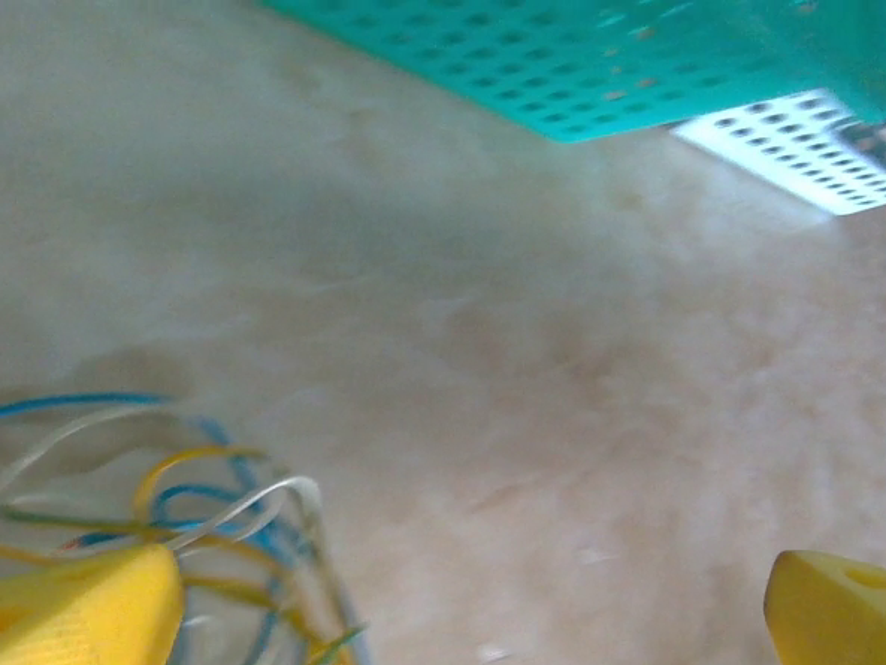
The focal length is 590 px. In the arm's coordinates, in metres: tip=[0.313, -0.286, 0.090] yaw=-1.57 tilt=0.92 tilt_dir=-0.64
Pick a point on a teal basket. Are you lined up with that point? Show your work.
Teal basket: at (578, 70)
Spot straight below the gripper: (294, 549)
Error right in the picture ~ 0.053 m
Error up in the picture ~ 0.136 m
Picture right, in the arm's axes = (cos(yaw), sin(yaw)) = (cos(-1.57), sin(-1.57)) = (0.001, -1.000)
Picture up, in the arm's axes = (-sin(yaw), cos(yaw)) = (1.000, 0.001)
Move = error right * picture right + error up * picture up = 0.053 * (0.001, -1.000) + 0.136 * (1.000, 0.001) = (0.136, -0.053) m
Target = tip + move = (0.313, -0.286) + (0.136, -0.053) = (0.449, -0.339) m
Length of the move = sqrt(0.136**2 + (-0.053)**2) = 0.146 m
Lined up (within 0.02 m)? 0.146 >= 0.02, so no
